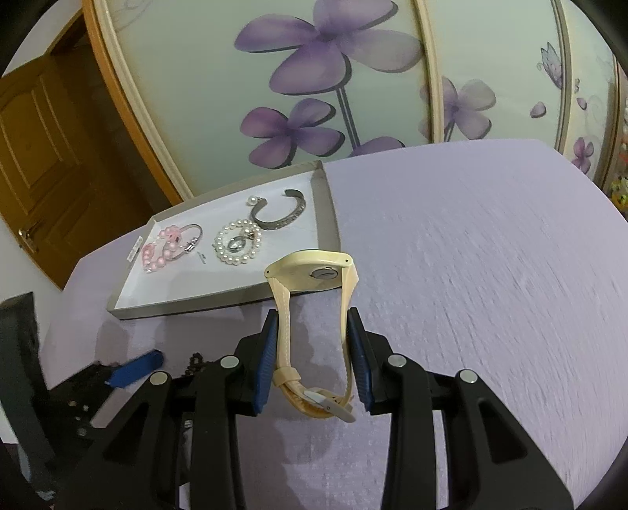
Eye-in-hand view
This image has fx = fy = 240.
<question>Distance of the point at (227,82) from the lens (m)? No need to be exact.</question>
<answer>0.49 metres.</answer>
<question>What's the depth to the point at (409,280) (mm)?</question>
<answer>186 millimetres.</answer>
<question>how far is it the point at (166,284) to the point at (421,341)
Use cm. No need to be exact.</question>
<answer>28 centimetres.</answer>
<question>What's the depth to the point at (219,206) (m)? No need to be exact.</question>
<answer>0.34 metres.</answer>
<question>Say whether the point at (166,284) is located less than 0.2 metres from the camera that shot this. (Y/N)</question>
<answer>N.</answer>
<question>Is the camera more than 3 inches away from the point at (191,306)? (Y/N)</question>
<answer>Y.</answer>
